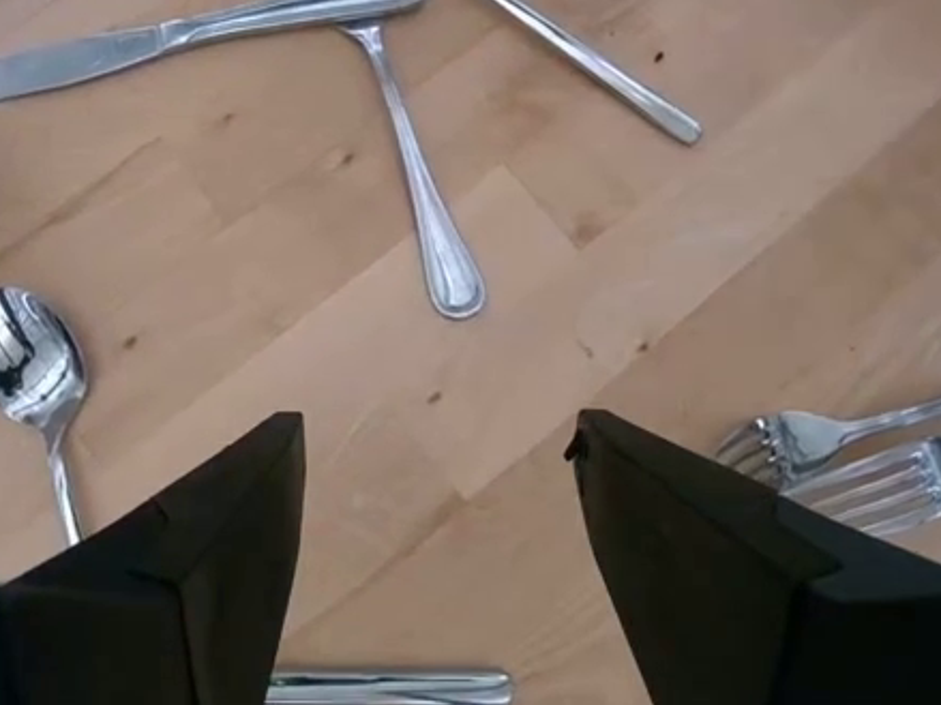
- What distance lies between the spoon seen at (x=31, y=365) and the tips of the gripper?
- 19.4 cm
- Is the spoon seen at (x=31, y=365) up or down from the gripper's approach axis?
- down
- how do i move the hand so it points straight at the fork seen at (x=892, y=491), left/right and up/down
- right by 18.7 cm; down by 9.2 cm
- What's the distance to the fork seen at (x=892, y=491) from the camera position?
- 26.0 cm
